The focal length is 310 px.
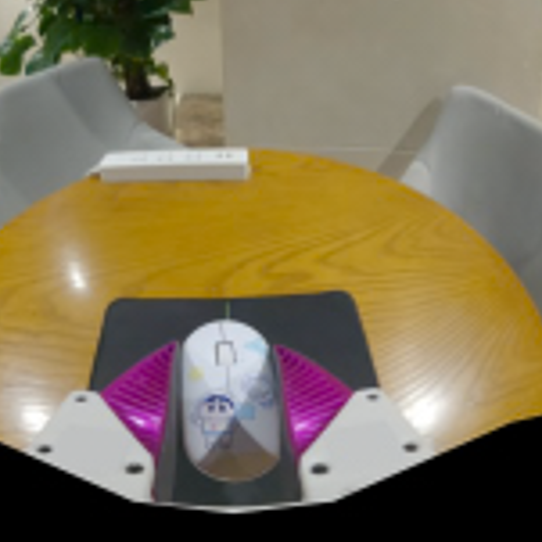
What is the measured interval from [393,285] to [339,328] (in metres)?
0.090

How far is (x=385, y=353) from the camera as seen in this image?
0.909 feet

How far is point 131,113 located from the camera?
0.913 meters

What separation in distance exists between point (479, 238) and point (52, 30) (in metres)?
1.466

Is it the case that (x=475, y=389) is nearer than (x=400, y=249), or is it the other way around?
(x=475, y=389)

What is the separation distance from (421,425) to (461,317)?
137 mm

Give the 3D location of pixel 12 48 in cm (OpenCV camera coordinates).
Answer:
(-119.3, -100.6, 77.8)

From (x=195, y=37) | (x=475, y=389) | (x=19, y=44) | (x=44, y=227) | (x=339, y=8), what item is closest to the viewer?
(x=475, y=389)

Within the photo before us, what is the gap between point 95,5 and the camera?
83.3cm

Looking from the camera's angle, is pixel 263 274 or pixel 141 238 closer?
pixel 263 274

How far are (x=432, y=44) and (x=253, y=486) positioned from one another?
1.133 metres

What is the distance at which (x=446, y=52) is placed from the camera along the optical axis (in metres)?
0.714

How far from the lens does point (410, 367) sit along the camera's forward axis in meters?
0.266

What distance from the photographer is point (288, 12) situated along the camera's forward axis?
24.52 inches

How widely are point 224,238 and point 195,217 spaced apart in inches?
2.23

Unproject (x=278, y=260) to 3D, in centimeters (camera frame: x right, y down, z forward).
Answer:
(0.8, -1.2, 35.0)

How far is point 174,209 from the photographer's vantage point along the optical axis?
400 millimetres

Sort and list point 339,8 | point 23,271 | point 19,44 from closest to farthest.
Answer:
point 23,271 → point 339,8 → point 19,44

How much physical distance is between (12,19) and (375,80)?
4.342 m

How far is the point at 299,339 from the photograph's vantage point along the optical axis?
0.282 meters

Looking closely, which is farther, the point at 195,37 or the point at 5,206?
the point at 195,37

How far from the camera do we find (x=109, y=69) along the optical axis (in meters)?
0.816

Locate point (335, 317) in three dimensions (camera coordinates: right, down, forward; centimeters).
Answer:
(6.3, 4.6, 29.9)
